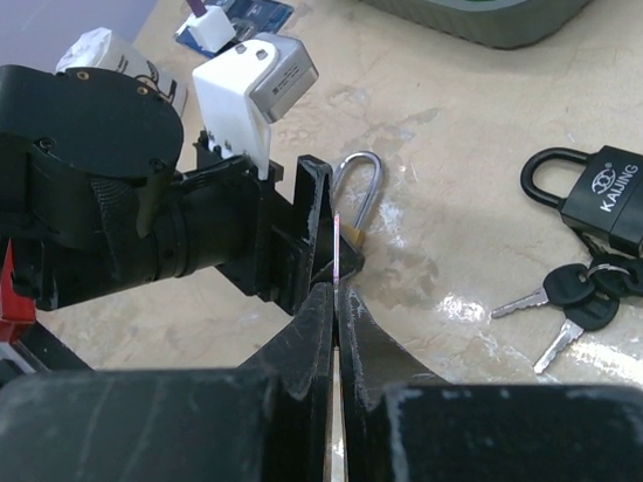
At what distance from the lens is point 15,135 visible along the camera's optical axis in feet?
0.524

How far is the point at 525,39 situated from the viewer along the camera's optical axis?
33.9 cm

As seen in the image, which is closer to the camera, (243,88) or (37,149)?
(37,149)

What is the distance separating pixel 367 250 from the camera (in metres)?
0.361

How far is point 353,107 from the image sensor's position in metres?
0.429

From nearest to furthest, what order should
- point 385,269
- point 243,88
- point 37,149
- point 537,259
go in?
point 37,149 → point 243,88 → point 537,259 → point 385,269

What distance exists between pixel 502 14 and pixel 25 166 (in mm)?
301

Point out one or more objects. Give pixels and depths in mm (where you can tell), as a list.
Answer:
- black padlock (613,201): 254 mm
- fruit tray (519,21): 317 mm
- thin blade (336,249)

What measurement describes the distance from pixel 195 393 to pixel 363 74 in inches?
17.38

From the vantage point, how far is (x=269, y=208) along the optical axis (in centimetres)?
26.5

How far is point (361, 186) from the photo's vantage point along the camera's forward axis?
0.388 metres

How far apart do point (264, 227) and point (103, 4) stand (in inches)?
25.79

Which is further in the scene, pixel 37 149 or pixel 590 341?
pixel 590 341

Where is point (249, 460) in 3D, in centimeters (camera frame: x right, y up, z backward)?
(-0.5, -1.6, -3.4)

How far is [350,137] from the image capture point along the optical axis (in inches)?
16.35

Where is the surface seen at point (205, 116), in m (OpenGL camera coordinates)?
(-0.067, 0.072, -0.269)

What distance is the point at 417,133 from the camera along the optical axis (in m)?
0.377
